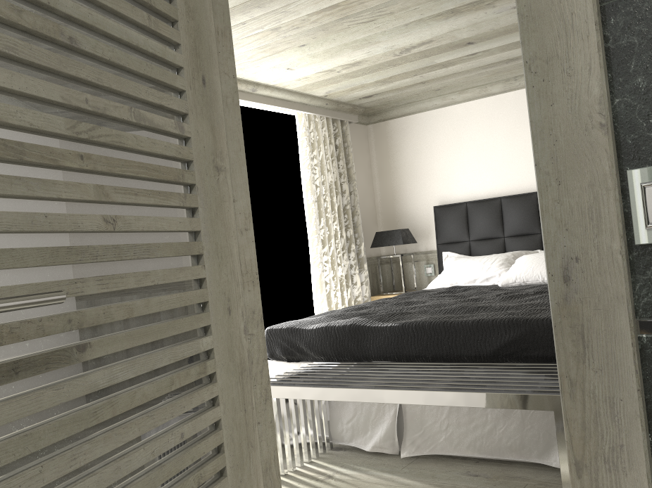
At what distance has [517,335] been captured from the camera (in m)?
3.18

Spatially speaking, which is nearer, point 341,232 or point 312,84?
point 312,84

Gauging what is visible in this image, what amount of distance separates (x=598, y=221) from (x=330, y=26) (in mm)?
3567

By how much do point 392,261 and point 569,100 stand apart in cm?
589

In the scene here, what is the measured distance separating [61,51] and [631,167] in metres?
1.17

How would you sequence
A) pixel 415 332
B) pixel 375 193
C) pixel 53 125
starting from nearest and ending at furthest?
pixel 53 125 < pixel 415 332 < pixel 375 193

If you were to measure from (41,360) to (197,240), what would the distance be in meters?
0.63

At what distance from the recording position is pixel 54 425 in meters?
1.24

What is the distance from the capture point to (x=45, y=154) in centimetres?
129

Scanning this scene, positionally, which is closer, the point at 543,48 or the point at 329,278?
the point at 543,48

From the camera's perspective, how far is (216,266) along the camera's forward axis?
1.85 metres

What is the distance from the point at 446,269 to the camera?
6.04 m

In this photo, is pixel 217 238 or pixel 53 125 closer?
pixel 53 125

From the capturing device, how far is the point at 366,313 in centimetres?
440

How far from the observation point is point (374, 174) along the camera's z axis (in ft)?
23.7

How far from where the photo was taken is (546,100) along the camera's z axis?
1.07m

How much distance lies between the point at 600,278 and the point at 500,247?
17.3 ft

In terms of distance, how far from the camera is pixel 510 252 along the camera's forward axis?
5.79m

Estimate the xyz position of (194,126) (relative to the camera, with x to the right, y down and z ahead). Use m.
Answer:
(-0.36, -0.33, 1.82)

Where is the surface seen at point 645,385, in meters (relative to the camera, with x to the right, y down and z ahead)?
(0.54, 0.24, 0.99)

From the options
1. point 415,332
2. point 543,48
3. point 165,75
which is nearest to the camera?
point 543,48

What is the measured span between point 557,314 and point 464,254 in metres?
5.38

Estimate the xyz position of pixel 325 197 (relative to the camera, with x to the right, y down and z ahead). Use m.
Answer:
(0.00, -0.47, 6.37)
